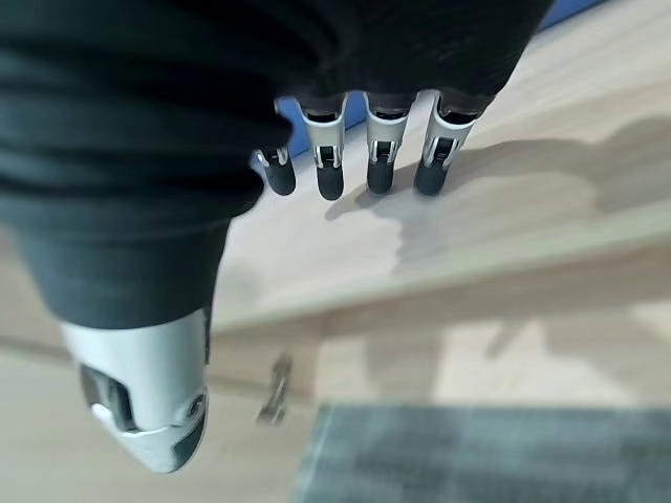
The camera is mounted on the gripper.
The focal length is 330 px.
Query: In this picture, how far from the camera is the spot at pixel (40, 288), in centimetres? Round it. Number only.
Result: 6
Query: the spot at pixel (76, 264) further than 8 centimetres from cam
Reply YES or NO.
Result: NO
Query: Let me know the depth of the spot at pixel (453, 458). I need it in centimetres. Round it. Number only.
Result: 53
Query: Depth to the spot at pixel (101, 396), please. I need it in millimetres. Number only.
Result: 75
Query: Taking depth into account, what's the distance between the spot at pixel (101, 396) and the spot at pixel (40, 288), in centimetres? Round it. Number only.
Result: 3
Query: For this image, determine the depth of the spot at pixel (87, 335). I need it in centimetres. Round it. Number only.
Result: 6
